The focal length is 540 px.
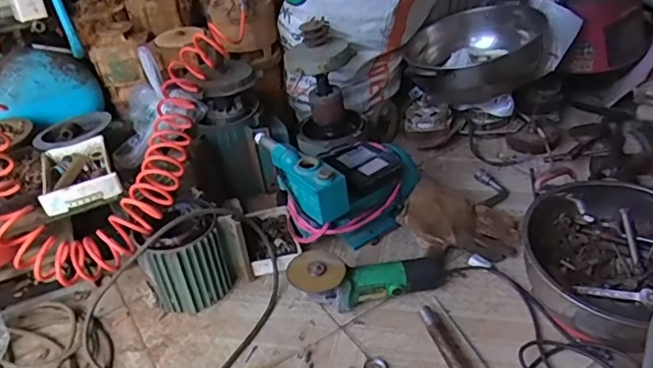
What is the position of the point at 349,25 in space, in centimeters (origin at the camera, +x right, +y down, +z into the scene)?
(5.3, -36.7, 125.8)

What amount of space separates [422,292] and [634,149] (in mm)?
764

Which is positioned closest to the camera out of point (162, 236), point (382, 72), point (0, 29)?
point (162, 236)

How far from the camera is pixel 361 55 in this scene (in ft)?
4.31

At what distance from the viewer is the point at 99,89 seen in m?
1.29

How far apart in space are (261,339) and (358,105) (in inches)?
27.65

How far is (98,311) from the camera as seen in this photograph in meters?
1.05

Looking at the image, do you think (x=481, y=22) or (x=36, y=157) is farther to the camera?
(x=481, y=22)

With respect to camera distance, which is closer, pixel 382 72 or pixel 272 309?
pixel 272 309

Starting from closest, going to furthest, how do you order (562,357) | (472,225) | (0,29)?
(562,357) → (472,225) → (0,29)

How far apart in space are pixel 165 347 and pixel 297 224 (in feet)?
1.11

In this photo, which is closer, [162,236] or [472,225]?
[162,236]

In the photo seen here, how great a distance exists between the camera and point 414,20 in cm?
143.8

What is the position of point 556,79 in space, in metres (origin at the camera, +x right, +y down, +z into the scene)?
(0.634, -0.287, 1.502)

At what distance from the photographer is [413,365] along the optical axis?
0.89 meters

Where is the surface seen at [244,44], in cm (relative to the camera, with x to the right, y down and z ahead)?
(-19.5, -33.1, 129.1)

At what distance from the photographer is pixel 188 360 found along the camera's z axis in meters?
0.94

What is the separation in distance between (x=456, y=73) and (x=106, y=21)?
0.87 metres

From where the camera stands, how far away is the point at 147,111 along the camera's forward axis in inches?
46.22

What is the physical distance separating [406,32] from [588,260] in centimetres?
75.1

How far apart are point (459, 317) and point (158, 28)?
3.364 ft

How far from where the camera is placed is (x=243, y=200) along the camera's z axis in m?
1.26

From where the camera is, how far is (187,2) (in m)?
1.42
